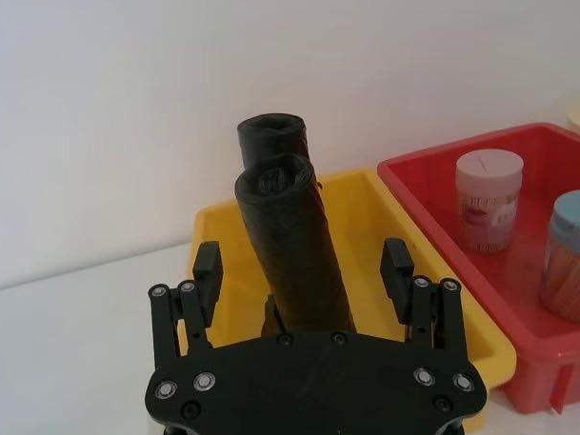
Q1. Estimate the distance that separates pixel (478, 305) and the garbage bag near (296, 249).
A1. About 12.1 centimetres.

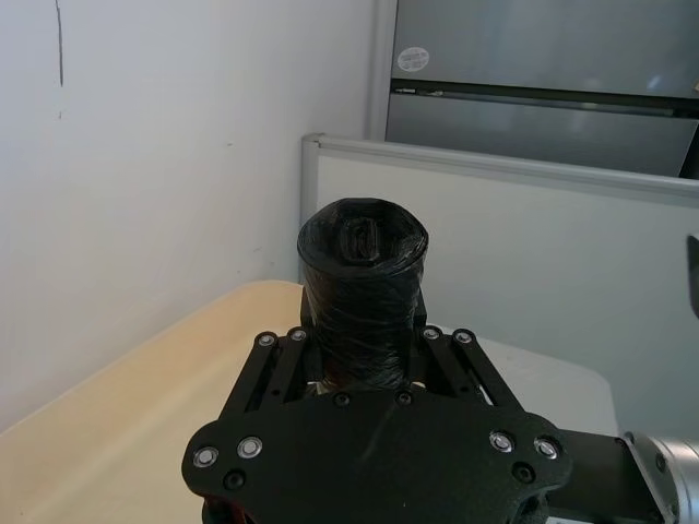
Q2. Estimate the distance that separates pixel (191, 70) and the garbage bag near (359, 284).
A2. About 45.4 centimetres.

